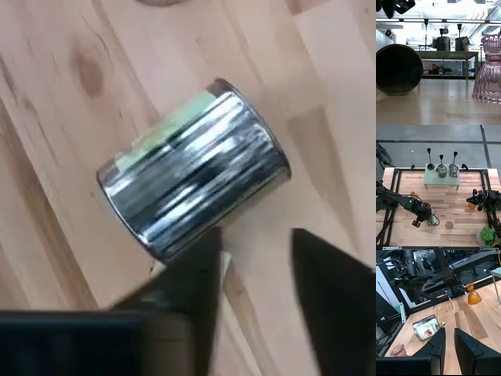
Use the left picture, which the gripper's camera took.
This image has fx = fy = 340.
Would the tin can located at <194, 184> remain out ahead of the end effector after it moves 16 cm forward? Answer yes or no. no
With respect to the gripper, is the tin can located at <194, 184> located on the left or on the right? left
